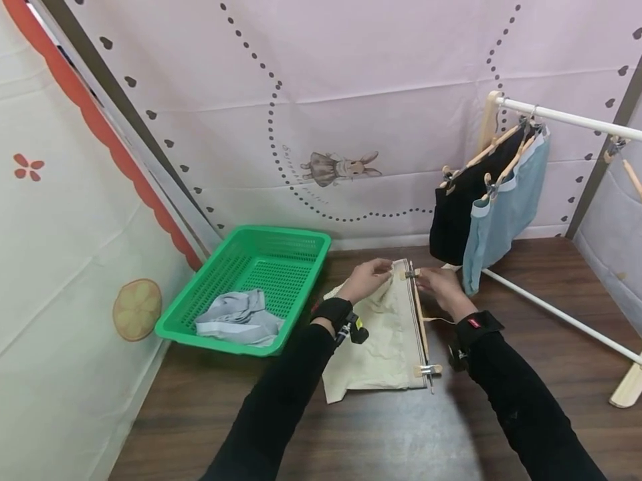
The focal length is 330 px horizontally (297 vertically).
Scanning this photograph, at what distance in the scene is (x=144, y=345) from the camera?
709 mm

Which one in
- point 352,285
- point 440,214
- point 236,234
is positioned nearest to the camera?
point 440,214

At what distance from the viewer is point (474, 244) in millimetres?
490

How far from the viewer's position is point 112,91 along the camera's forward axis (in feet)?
2.080

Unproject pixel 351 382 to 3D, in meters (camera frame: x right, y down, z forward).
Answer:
(0.059, 0.298, 0.611)

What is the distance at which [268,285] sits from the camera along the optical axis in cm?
84.9

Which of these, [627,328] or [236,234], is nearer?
[627,328]

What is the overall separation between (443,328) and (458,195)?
0.319 metres

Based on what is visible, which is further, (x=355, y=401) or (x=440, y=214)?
(x=355, y=401)

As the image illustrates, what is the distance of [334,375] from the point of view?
25.07 inches

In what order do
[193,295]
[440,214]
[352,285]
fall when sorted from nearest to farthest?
[440,214] < [352,285] < [193,295]

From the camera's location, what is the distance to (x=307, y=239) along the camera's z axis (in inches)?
32.92

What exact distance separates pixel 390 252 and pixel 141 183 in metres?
0.592

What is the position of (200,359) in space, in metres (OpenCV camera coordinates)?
(-0.259, 0.291, 0.775)

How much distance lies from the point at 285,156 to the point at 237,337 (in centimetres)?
43.1

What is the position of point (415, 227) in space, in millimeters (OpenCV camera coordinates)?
(249, -39, 827)

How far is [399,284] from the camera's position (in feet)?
2.320

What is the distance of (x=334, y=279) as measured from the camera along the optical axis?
0.817 metres

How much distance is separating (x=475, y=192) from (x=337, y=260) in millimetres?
432

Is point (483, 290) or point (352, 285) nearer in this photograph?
point (352, 285)

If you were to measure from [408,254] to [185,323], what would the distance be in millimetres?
554

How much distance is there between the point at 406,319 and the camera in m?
0.657

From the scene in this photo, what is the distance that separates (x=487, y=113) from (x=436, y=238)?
0.249 metres
